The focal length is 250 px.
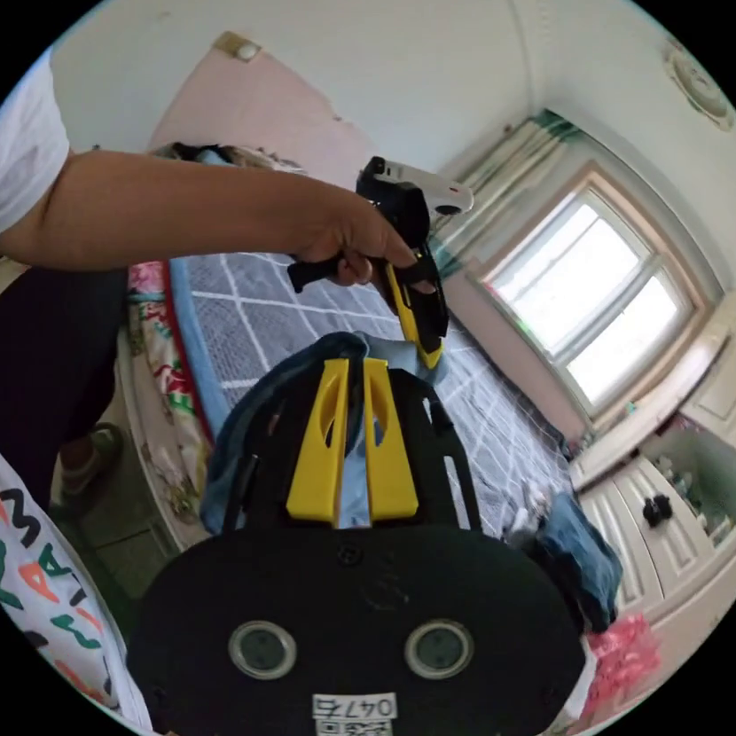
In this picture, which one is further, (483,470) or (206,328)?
(483,470)

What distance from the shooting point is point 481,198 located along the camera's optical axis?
1653 mm

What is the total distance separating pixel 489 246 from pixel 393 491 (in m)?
2.33

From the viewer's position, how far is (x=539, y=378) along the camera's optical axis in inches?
70.21

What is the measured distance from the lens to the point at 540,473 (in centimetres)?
108.2

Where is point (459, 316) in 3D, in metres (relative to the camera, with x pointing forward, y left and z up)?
(2.073, -0.810, 0.454)

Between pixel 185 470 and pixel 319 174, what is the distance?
152.6 cm

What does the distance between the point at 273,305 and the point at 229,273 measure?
0.12m

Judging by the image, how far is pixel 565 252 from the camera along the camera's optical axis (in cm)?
171.9

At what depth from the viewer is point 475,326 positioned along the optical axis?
2.01 m

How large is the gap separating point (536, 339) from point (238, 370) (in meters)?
2.26

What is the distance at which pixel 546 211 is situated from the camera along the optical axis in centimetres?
154.9

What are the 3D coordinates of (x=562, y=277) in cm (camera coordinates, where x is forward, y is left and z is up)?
(179.7, -181.3, 83.2)

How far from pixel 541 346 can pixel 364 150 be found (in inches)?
78.24

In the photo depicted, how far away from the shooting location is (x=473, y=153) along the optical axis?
154.8 centimetres

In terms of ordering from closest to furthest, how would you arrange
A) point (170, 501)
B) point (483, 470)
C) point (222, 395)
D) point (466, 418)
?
point (170, 501), point (222, 395), point (483, 470), point (466, 418)

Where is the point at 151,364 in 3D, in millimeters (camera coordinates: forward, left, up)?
(261, 294, 2)

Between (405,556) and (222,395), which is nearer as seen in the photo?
(405,556)

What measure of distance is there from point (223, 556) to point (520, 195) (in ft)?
8.43

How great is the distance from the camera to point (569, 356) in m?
1.74

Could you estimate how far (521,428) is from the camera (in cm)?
139.1

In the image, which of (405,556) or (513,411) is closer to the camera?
(405,556)

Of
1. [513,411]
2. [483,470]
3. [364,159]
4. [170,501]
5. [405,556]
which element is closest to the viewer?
[405,556]
